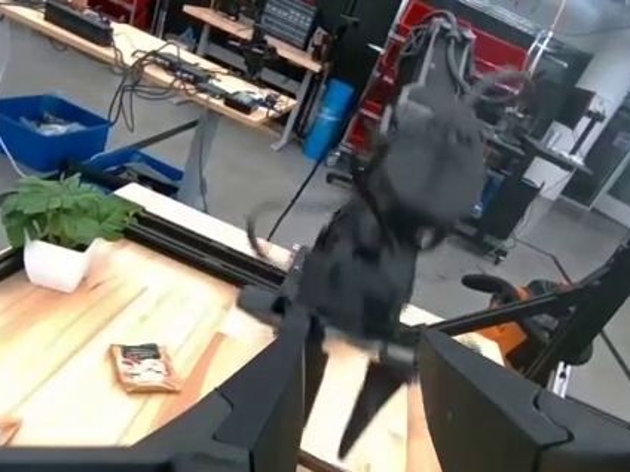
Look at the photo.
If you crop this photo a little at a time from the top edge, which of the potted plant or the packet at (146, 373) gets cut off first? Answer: The potted plant
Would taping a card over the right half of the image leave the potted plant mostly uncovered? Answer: Yes
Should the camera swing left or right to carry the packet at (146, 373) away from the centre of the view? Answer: Right
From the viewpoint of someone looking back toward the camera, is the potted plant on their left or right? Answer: Right
